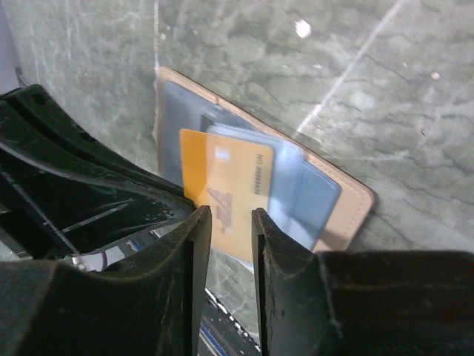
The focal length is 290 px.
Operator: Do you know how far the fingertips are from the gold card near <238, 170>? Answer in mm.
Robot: From the fingertips, the distance to the gold card near <238, 170> comes to 24 millimetres.
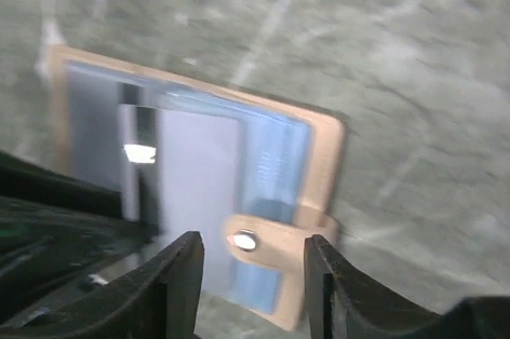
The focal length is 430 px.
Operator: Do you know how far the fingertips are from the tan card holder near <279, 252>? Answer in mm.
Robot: From the fingertips, the distance to the tan card holder near <279, 252> comes to 40 millimetres.
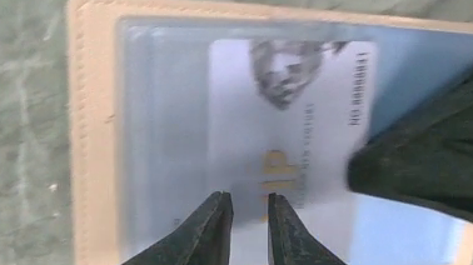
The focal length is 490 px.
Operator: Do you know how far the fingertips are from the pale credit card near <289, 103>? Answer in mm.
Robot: From the fingertips, the distance to the pale credit card near <289, 103> comes to 35 millimetres.
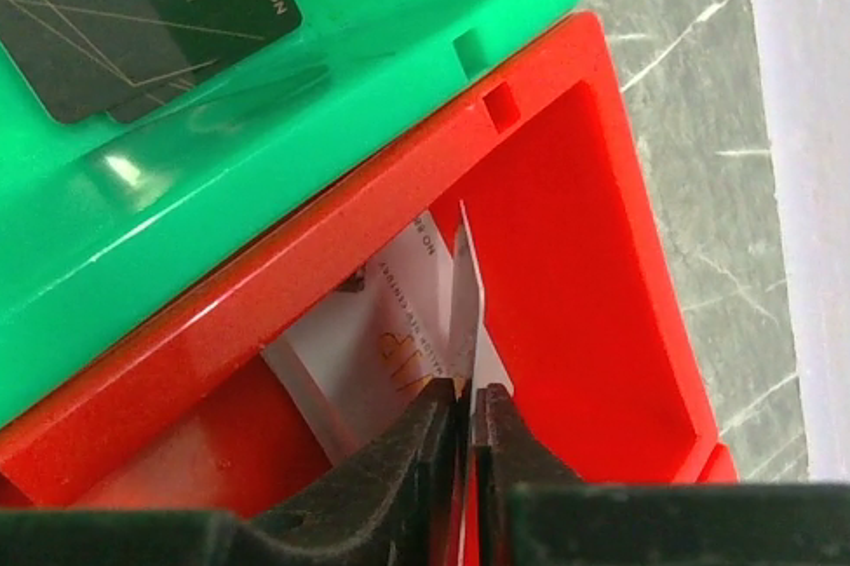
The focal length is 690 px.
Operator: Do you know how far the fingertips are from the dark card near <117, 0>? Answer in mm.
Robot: From the fingertips, the distance to the dark card near <117, 0> comes to 108 millimetres.
